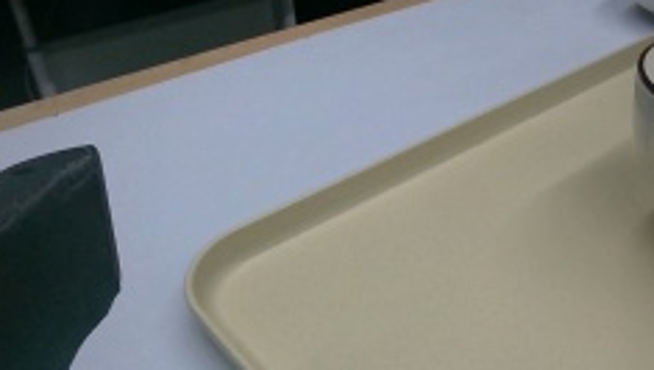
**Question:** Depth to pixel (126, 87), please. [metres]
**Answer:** Maybe 0.494 metres.

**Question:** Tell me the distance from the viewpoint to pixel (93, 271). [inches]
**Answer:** 3.4 inches.

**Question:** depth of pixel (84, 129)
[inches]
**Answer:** The depth is 15.1 inches.

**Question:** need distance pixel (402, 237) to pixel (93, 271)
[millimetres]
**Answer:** Somewhere around 173 millimetres.

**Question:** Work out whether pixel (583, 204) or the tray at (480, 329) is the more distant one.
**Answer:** It's pixel (583, 204).

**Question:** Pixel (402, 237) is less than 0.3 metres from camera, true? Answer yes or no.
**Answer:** yes

